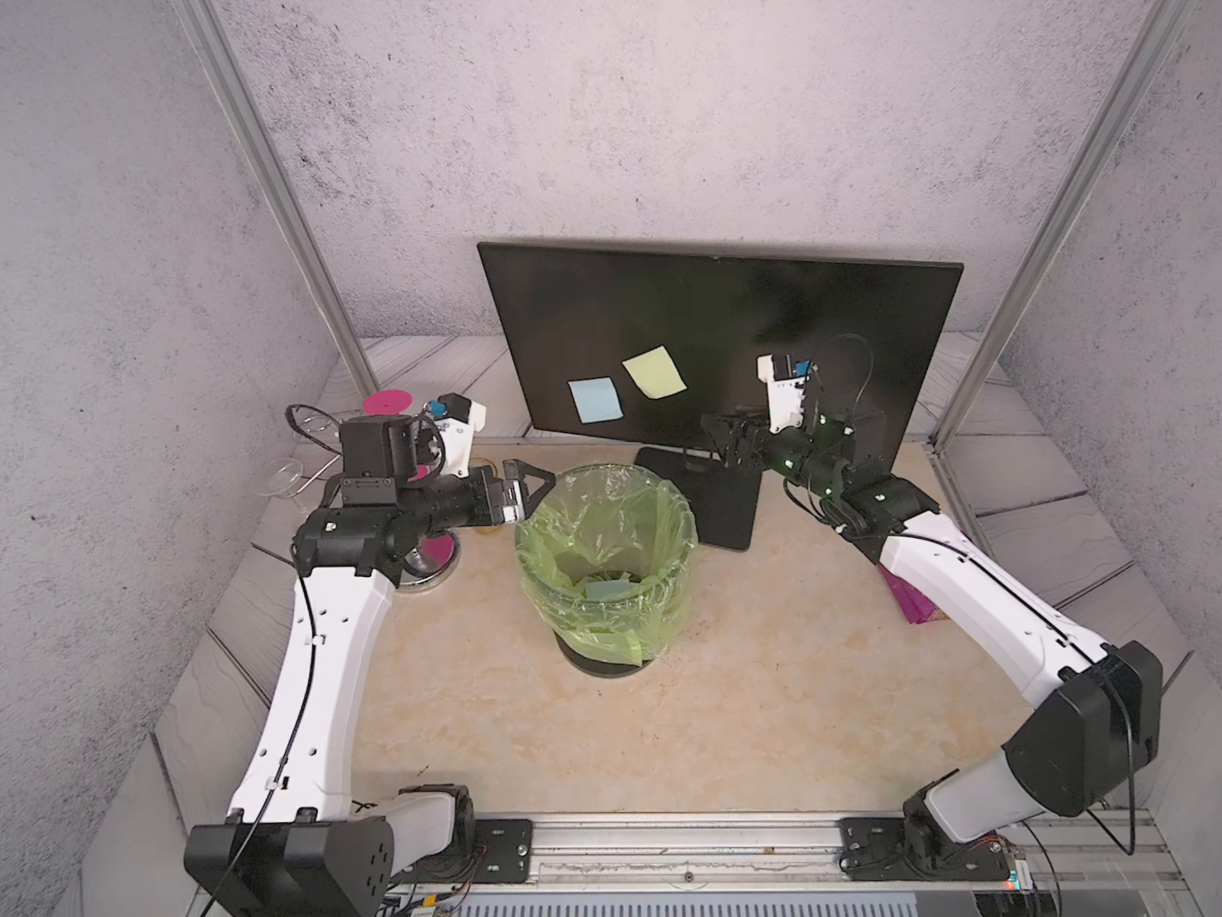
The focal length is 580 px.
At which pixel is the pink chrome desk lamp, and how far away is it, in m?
(439, 553), 1.055 m
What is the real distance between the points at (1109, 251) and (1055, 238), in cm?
9.8
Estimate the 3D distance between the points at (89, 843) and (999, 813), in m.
0.893
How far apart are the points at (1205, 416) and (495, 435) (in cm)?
114.9
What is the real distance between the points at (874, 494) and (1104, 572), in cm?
52.8
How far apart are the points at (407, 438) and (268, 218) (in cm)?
58.4
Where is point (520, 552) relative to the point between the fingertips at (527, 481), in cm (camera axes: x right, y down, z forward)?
-1.4, 9.2, 2.6
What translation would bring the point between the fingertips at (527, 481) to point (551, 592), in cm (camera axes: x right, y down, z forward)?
3.1, 13.5, -1.5
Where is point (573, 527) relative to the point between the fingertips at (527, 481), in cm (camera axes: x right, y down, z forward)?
4.3, 6.7, 12.4
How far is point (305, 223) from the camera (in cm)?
90.7
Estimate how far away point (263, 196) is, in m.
0.851
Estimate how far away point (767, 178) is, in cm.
87.4
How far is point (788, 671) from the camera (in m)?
0.907
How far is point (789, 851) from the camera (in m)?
0.756
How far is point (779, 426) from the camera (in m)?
0.673
